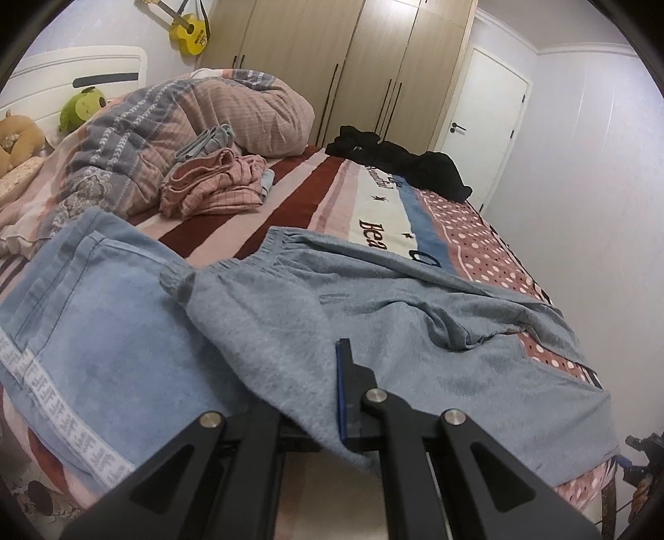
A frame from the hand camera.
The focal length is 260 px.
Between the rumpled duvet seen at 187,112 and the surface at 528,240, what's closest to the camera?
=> The rumpled duvet seen at 187,112
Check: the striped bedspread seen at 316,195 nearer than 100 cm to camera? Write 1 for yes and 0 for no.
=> 1
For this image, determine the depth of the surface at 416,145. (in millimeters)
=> 1772 mm
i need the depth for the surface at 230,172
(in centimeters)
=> 42.1 cm
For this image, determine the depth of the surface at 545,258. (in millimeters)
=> 1507 mm
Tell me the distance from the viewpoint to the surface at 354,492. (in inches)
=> 5.5 in
